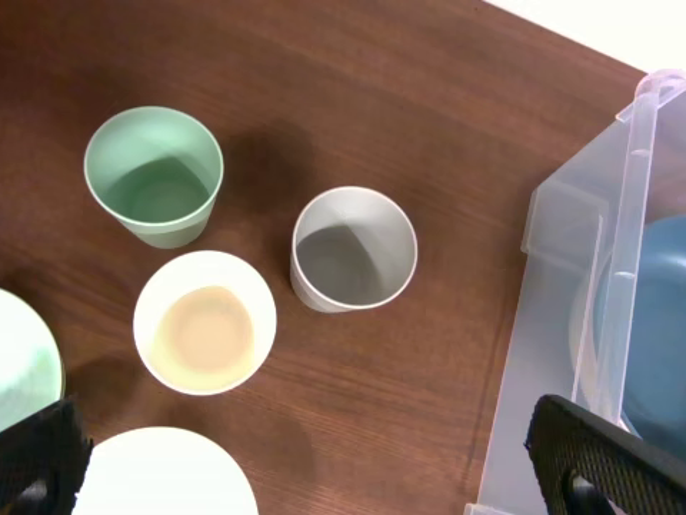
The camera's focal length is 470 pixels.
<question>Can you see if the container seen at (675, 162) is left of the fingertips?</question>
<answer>no</answer>
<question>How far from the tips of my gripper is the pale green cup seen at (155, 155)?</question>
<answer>approx 26.9 centimetres</answer>
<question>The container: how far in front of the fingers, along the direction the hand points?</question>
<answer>Around 27.6 centimetres forward.</answer>
